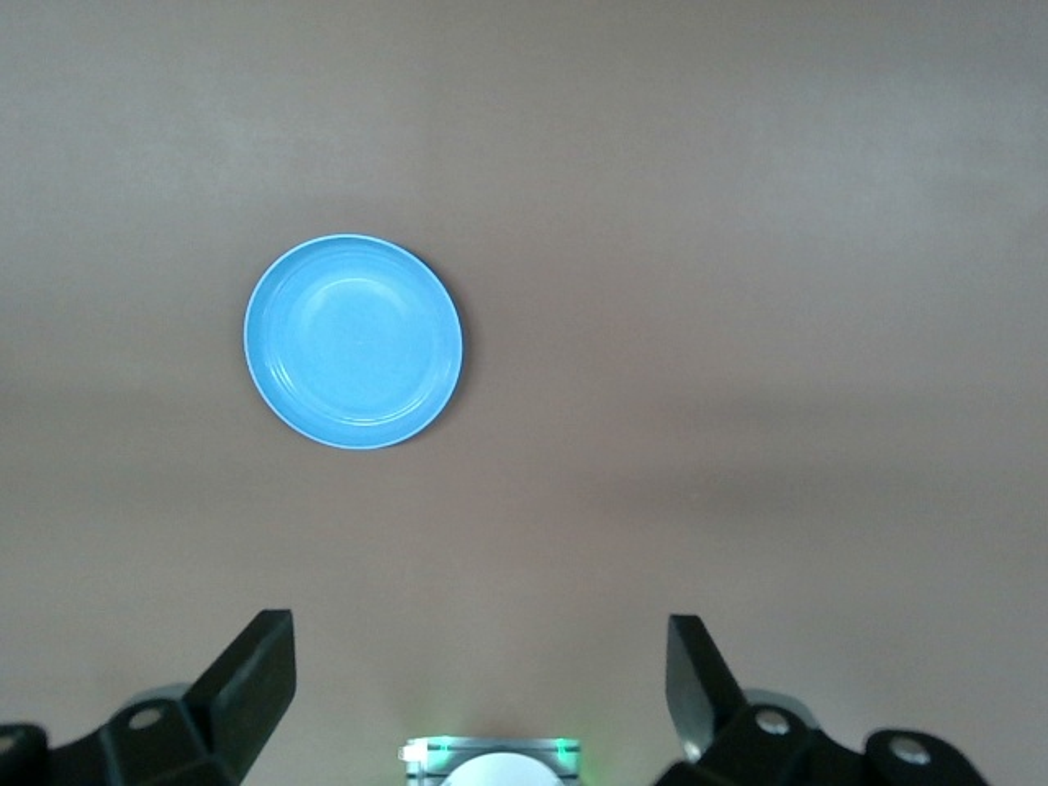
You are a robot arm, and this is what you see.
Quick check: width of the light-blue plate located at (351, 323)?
about 0.201 meters
